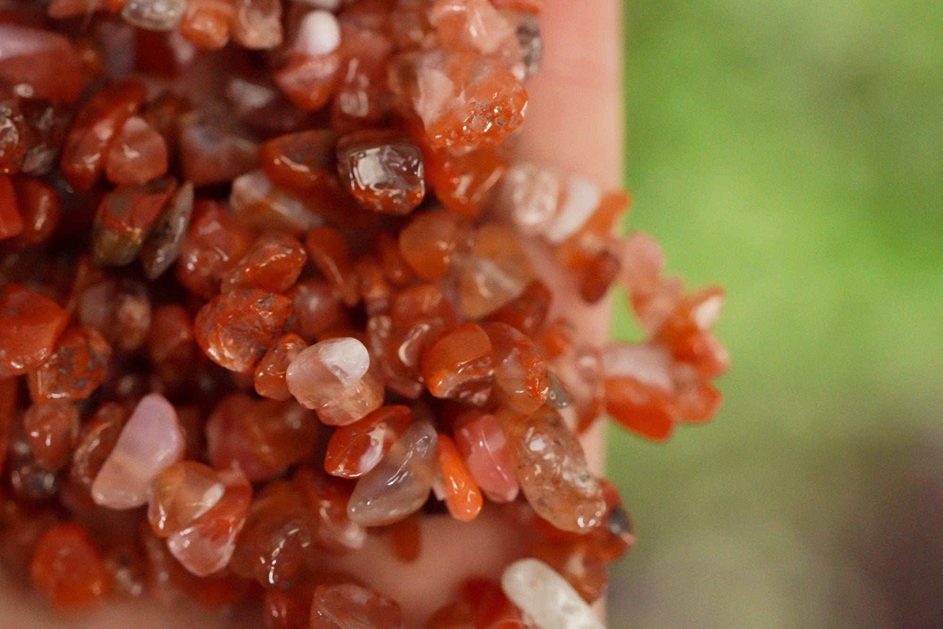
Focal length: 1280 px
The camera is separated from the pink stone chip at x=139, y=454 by 9.0 cm.
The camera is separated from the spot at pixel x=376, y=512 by 8.8 cm.
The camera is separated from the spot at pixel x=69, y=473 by 9.5 cm.
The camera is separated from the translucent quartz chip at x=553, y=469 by 9.0 cm.
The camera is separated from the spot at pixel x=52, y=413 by 9.1 cm.
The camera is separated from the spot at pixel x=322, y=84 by 9.7 cm.
